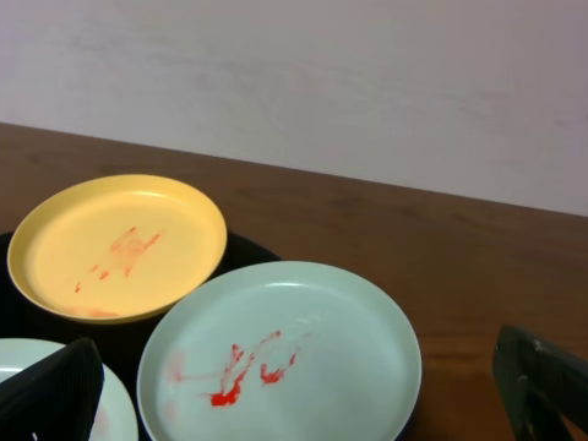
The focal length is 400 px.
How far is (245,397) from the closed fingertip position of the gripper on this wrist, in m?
0.18

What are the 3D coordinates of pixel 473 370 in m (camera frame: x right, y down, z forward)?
(0.142, 0.119, 0.318)

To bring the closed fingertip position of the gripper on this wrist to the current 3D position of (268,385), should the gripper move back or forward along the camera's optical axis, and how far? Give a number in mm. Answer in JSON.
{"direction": "forward", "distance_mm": 170}

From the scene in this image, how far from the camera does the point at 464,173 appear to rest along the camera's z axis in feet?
1.90

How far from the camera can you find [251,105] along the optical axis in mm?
567

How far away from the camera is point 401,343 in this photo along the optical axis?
0.27 meters

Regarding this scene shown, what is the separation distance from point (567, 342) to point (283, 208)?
320mm

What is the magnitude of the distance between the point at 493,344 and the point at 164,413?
27.1cm

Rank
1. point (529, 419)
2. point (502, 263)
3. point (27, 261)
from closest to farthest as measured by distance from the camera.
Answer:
point (529, 419) < point (27, 261) < point (502, 263)

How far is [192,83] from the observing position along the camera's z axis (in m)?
0.56

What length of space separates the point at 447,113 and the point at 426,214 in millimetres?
141

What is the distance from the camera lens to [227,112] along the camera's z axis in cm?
57.6

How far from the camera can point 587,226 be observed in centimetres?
56.2

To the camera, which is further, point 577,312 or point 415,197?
point 415,197

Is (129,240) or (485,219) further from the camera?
(485,219)

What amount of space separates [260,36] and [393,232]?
0.31 metres

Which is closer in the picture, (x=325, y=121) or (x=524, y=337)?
(x=524, y=337)

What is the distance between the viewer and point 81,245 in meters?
0.36

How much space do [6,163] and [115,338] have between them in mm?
378

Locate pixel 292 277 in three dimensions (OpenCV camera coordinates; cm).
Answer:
(-0.2, 4.8, 34.0)

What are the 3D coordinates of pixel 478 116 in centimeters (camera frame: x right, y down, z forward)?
(24.9, -14.0, 53.9)

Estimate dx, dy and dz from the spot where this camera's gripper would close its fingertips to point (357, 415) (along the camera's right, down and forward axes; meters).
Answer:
(0.041, 0.086, 0.150)

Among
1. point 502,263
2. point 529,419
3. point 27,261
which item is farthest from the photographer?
point 502,263

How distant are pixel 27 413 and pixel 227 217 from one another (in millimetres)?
401

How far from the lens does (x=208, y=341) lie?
295 millimetres

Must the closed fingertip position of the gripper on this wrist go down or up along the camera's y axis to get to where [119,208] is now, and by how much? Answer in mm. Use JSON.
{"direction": "up", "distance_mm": 46}

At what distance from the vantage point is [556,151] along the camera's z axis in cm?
55.0
